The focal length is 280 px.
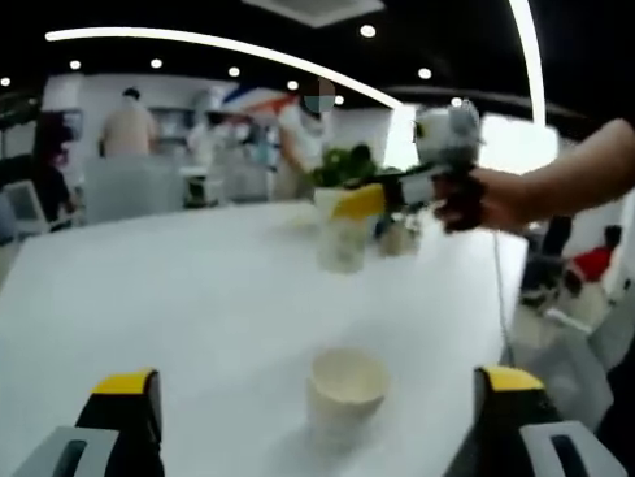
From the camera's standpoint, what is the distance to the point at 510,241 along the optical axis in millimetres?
1422

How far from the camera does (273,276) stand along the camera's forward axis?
63.1 cm

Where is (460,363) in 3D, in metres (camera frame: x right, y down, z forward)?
(0.243, 0.205, 0.386)

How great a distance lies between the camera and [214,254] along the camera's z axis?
2.336ft

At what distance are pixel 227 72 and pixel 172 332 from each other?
581.4 cm

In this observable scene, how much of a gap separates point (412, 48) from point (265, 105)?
3320mm

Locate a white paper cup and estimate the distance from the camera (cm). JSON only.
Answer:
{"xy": [344, 393], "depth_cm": 20.0}

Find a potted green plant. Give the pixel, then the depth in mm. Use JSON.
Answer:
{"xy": [349, 167], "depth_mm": 842}

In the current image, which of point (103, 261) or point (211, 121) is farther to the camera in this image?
point (211, 121)

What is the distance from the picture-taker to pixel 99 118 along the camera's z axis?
331.6 centimetres

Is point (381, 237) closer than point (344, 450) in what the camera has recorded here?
No

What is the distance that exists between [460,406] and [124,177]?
4.138ft

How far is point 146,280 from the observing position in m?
0.523

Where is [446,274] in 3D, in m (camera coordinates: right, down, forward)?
(0.387, 0.105, 0.765)

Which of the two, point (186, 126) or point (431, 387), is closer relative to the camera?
point (431, 387)

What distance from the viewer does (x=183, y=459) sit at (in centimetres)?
18.9

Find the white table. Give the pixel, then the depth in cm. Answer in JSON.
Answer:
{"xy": [165, 312], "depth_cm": 42.9}

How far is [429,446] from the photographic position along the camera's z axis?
0.237m

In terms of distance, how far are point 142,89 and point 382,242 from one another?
518.4 cm

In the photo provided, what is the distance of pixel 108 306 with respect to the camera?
1.327 ft
